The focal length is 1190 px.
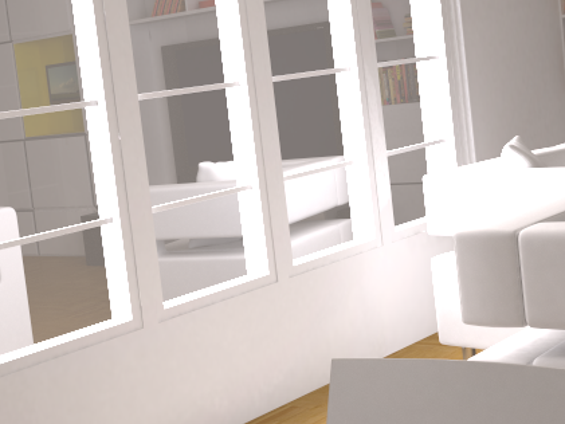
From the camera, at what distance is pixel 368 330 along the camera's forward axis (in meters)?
5.34

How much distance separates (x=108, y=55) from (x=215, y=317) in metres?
1.09

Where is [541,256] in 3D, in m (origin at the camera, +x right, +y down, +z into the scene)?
(0.65, 0.11, 3.13)

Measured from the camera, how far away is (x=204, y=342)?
4.44 m

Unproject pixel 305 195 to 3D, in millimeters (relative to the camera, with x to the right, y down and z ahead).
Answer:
(93, -71, 5058)

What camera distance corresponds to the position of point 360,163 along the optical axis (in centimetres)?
539

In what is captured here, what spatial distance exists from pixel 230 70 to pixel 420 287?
1.62m

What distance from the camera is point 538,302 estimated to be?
10.3 ft

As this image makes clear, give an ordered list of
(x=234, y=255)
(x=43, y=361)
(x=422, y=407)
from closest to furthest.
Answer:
(x=422, y=407) → (x=43, y=361) → (x=234, y=255)

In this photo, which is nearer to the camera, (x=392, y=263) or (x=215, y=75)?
(x=215, y=75)

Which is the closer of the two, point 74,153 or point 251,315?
point 74,153

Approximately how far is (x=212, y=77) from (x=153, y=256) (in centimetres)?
79

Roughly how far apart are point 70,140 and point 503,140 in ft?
10.1

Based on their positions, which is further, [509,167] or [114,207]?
[509,167]

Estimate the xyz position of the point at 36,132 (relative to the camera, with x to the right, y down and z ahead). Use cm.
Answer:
(-81, -26, 385)

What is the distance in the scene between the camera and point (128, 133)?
413 cm

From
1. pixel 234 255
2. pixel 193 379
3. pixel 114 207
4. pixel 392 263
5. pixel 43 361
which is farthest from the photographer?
pixel 392 263

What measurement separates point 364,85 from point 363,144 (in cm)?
26

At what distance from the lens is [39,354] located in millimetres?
3788

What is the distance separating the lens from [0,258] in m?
3.72

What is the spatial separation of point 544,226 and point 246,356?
5.77 feet

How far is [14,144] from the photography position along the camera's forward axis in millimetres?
3769

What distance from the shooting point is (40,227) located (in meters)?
3.86
